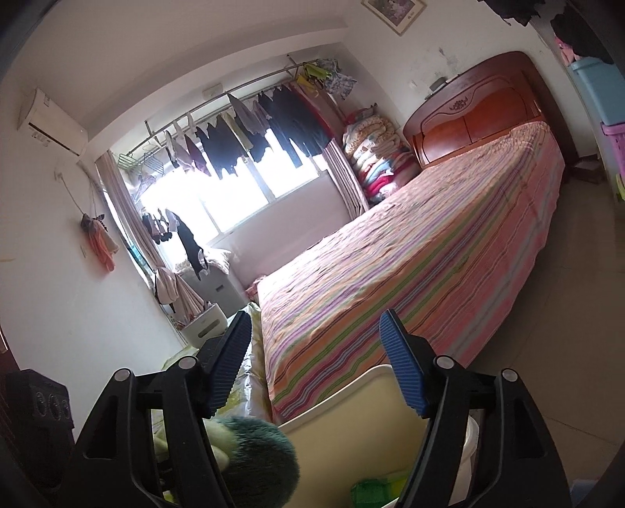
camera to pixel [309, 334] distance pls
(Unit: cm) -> 46.0
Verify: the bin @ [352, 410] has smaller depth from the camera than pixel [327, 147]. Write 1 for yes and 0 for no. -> 1
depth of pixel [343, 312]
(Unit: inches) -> 18.3
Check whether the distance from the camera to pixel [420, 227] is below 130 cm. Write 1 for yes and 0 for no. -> 1
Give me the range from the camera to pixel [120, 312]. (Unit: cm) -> 105.7
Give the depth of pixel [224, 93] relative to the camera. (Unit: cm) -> 197.4
